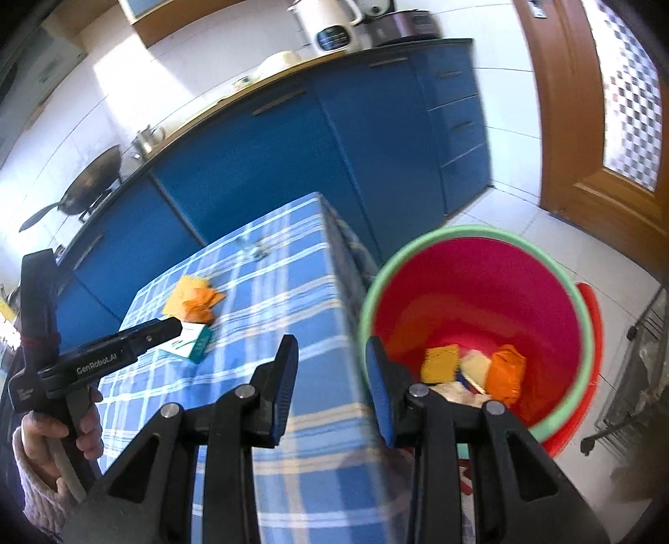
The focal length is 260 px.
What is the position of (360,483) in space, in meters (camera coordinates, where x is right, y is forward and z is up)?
(0.019, 0.134, -0.143)

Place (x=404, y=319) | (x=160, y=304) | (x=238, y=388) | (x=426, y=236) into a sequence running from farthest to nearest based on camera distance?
(x=160, y=304) → (x=404, y=319) → (x=426, y=236) → (x=238, y=388)

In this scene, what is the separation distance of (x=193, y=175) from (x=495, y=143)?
124.0 cm

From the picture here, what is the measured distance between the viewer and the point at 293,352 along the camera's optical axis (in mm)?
109

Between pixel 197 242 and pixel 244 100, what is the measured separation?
0.391m

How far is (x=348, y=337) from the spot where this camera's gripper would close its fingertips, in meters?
0.106

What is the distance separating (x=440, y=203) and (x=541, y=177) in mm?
511

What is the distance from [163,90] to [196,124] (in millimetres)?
599

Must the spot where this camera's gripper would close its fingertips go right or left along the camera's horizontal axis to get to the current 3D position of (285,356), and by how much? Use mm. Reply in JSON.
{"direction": "left", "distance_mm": 21}

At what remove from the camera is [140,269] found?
0.564 metres

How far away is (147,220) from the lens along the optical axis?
0.522 meters

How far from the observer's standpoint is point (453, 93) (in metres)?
0.729

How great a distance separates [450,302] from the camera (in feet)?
1.138

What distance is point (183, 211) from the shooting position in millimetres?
559

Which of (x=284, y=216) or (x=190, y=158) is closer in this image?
(x=284, y=216)

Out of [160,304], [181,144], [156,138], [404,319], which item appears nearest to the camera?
[404,319]

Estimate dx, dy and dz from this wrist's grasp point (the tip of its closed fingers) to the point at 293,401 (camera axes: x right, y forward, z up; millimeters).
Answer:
(-35, 71, -71)

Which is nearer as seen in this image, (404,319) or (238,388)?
(238,388)

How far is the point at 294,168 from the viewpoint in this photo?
648mm

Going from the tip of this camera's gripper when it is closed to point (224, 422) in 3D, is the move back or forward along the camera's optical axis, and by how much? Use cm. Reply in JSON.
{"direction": "back", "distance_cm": 6.8}

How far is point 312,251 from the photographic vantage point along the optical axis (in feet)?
1.121

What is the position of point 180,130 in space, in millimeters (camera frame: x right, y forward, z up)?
(-366, 460, 351)

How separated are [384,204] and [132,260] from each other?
81.6 cm

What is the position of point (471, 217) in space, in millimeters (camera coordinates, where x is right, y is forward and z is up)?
(636, 1035, 273)

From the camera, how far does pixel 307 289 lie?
29.3cm

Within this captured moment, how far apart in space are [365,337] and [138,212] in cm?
62.6

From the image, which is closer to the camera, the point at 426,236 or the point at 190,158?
the point at 426,236
